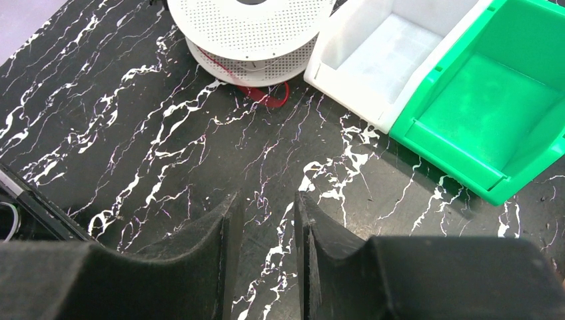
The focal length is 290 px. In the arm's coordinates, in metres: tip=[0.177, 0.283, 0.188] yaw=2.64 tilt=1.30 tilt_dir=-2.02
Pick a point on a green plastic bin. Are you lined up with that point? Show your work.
Green plastic bin: at (479, 123)
Going straight down, the gripper lands at: (306, 244)
Gap right in the image ≈ 0.201 m
Gap up in the image ≈ 0.123 m
Image right, in the arm's axes = (cos(yaw), sin(yaw)) = (cos(2.64), sin(2.64)) = (-0.877, 0.481)
Image up, in the arm's axes = (-sin(yaw), cos(yaw)) = (-0.481, -0.877)
Move = gap right * image right + gap up * image up = 0.201 * (-0.877, 0.481) + 0.123 * (-0.481, -0.877) = (-0.235, -0.011) m
New position = tip + move = (0.177, 0.283) + (-0.235, -0.011) = (-0.058, 0.272) m
Length of the move = sqrt((-0.235)^2 + (-0.011)^2) = 0.235 m
Lined up (within 0.02 m)? 0.235 >= 0.02, so no
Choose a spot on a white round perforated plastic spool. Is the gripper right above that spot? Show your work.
White round perforated plastic spool: at (248, 33)
Going straight down, the gripper lands at: (306, 244)
Gap right in the image ≈ -0.048 m
Gap up in the image ≈ 0.230 m
Image right, in the arm's axes = (cos(yaw), sin(yaw)) = (cos(2.64), sin(2.64)) = (-0.877, 0.481)
Image up, in the arm's axes = (-sin(yaw), cos(yaw)) = (-0.481, -0.877)
Move = gap right * image right + gap up * image up = -0.048 * (-0.877, 0.481) + 0.230 * (-0.481, -0.877) = (-0.069, -0.225) m
New position = tip + move = (0.177, 0.283) + (-0.069, -0.225) = (0.108, 0.058) m
Length of the move = sqrt((-0.069)^2 + (-0.225)^2) = 0.235 m
Lined up (within 0.02 m)? 0.235 >= 0.02, so no
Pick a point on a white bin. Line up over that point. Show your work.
White bin: at (387, 38)
Going straight down, the gripper lands at: (306, 244)
Gap right in the image ≈ 0.122 m
Gap up in the image ≈ 0.260 m
Image right, in the arm's axes = (cos(yaw), sin(yaw)) = (cos(2.64), sin(2.64)) = (-0.877, 0.481)
Image up, in the arm's axes = (-sin(yaw), cos(yaw)) = (-0.481, -0.877)
Move = gap right * image right + gap up * image up = 0.122 * (-0.877, 0.481) + 0.260 * (-0.481, -0.877) = (-0.232, -0.169) m
New position = tip + move = (0.177, 0.283) + (-0.232, -0.169) = (-0.055, 0.114) m
Length of the move = sqrt((-0.232)^2 + (-0.169)^2) = 0.287 m
Lined up before the move (within 0.02 m)? 0.287 >= 0.02, so no
